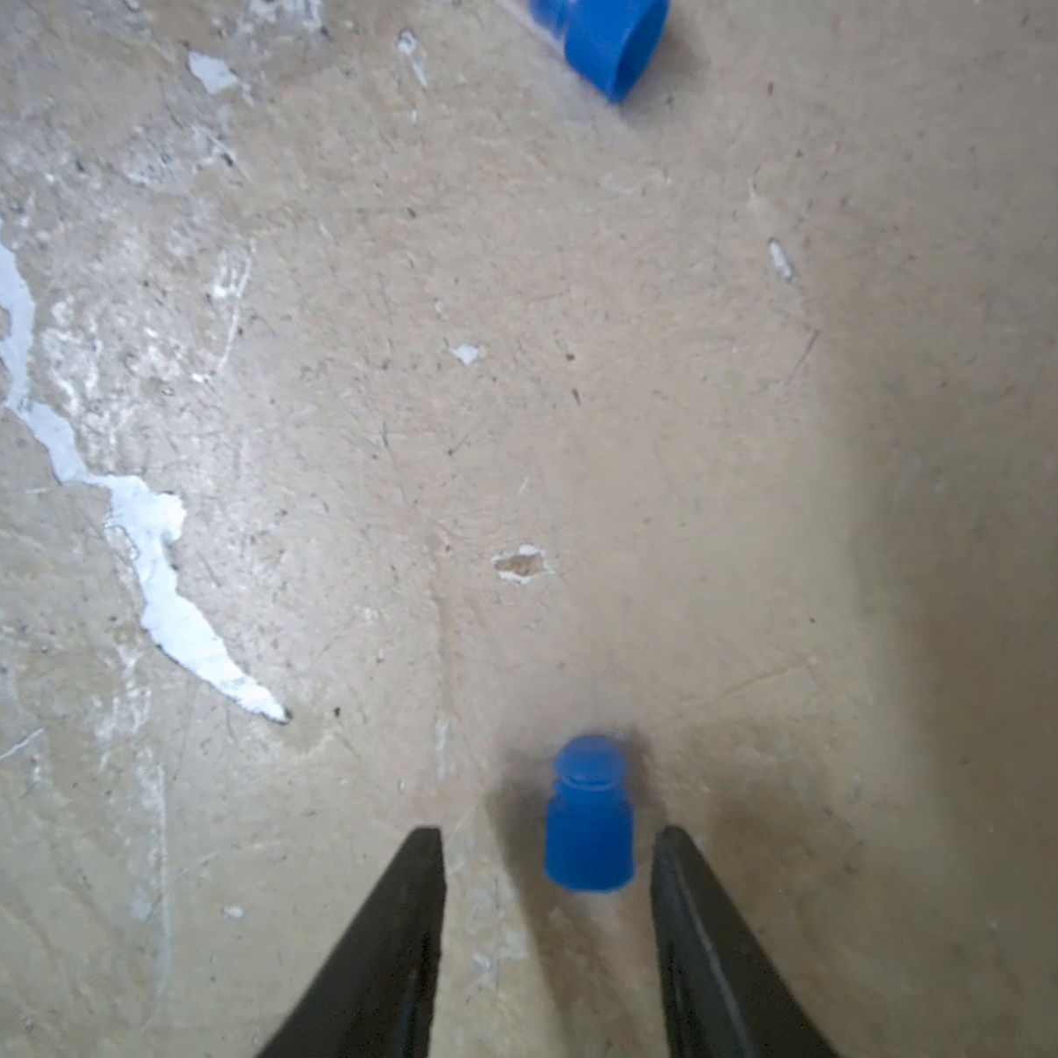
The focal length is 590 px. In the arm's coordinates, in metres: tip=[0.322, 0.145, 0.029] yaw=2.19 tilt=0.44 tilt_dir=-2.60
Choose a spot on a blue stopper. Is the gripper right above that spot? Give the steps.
Blue stopper: at (592, 824)
Going straight down, the gripper lands at: (546, 837)
Offset right in the image: about 0.007 m
Offset up in the image: about 0.003 m
Image right, in the arm's axes = (cos(yaw), sin(yaw)) = (cos(2.19), sin(2.19)) = (-0.580, 0.814)
Image up, in the arm's axes = (-sin(yaw), cos(yaw)) = (-0.814, -0.580)
Move = offset right * image right + offset up * image up = 0.007 * (-0.580, 0.814) + 0.003 * (-0.814, -0.580) = (-0.007, 0.004) m
Goal = tip + move = (0.322, 0.145) + (-0.007, 0.004) = (0.315, 0.149) m
Distance to move = sqrt((-0.007)^2 + 0.004^2) = 0.008 m
Lined up (within 0.02 m)? 0.008 < 0.02, so yes
